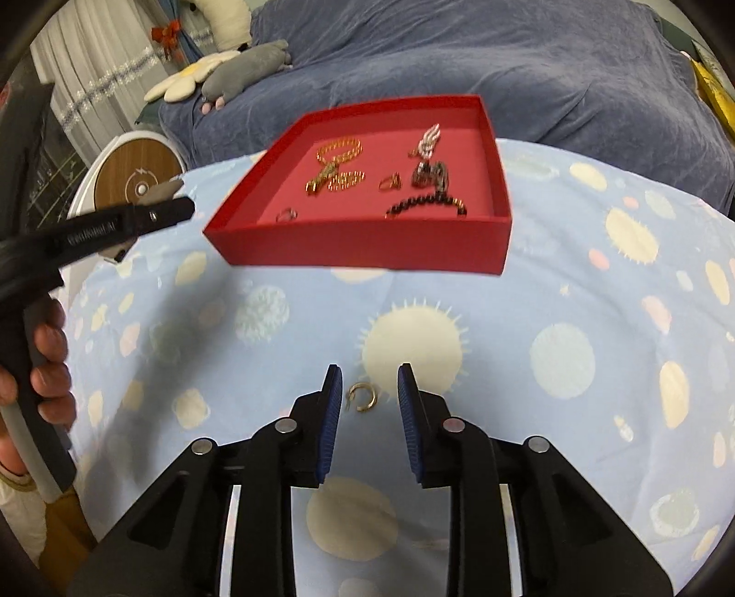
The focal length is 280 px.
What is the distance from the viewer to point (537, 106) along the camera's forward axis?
1.562ft

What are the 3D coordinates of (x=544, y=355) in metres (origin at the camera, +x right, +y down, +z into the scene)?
(0.105, 0.034, 0.143)

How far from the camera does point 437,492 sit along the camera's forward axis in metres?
0.118

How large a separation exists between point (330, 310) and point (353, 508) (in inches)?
5.08

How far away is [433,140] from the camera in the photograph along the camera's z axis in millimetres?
279

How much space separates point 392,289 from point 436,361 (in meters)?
0.059

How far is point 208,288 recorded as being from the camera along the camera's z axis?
24.1cm

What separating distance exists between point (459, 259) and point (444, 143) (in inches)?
7.63

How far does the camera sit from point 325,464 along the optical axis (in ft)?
0.239

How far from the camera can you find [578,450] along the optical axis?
4.19 inches

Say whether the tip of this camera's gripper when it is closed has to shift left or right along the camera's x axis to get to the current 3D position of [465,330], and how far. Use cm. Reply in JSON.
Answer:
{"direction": "right", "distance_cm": 5.8}

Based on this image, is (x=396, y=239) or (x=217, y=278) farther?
(x=217, y=278)

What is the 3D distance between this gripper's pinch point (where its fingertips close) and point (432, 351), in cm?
5.0

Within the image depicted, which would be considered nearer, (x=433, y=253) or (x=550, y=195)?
(x=433, y=253)

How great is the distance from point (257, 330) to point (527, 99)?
742 mm

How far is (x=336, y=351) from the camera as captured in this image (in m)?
0.177

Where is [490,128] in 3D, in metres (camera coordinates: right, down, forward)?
(0.109, -0.151, 0.201)

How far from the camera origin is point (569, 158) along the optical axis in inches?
9.24

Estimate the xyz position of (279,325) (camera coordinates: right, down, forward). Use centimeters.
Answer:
(-6.5, 2.0, 19.8)

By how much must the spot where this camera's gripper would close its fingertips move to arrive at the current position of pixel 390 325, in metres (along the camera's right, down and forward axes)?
(0.013, -0.019, 0.049)

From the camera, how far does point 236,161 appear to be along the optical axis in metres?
0.403

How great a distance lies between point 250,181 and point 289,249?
12.1 cm

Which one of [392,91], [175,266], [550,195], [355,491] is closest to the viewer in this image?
[355,491]

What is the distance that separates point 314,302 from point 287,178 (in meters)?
0.200

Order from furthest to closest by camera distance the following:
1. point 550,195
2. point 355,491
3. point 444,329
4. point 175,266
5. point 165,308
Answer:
point 175,266, point 165,308, point 550,195, point 444,329, point 355,491

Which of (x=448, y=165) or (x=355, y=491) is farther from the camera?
(x=448, y=165)

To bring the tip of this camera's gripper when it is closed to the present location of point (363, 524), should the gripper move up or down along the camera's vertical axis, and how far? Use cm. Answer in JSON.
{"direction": "down", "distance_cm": 8.3}
